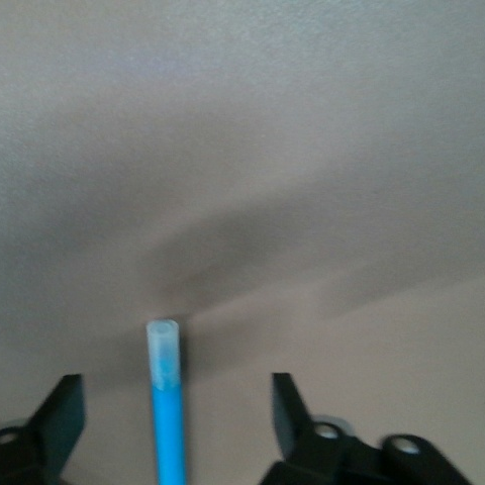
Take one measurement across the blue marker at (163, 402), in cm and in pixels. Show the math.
Physical size: about 1.5 cm
Opposite edges: (152, 403), (181, 402)
Size in pixels = sqrt((181 - 152)^2 + (403 - 402)^2) = 29 px
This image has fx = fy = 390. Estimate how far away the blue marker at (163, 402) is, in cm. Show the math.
Distance from the camera = focal length * physical size / size in pixels = 390 * 1.5 / 29 = 20.2 cm
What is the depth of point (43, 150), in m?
0.165
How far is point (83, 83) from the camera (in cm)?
15.6
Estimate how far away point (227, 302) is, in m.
0.197
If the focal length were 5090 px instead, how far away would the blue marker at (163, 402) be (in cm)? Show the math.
Distance from the camera = focal length * physical size / size in pixels = 5090 * 1.5 / 29 = 263.3 cm
